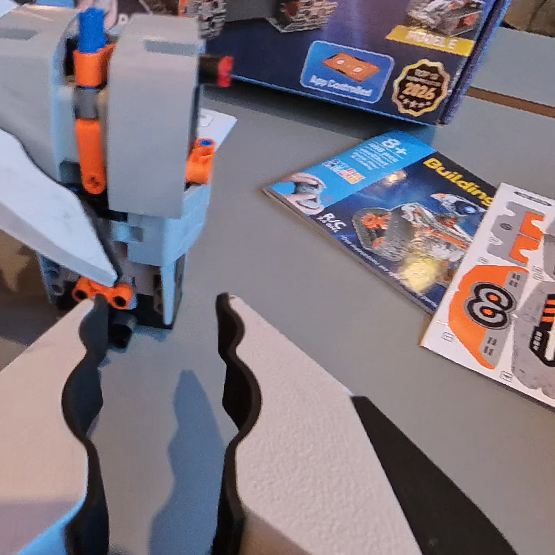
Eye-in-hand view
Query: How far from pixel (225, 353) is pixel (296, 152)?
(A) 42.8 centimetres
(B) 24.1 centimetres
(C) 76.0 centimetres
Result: B
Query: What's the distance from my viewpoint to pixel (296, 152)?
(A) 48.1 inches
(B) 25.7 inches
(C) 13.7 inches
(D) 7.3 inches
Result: C
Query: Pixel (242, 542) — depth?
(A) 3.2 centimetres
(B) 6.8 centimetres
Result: B
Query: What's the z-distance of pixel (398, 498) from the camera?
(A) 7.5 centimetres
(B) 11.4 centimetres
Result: A
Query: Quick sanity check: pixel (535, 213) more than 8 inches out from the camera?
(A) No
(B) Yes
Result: B
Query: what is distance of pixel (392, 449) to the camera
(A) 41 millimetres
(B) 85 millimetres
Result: B
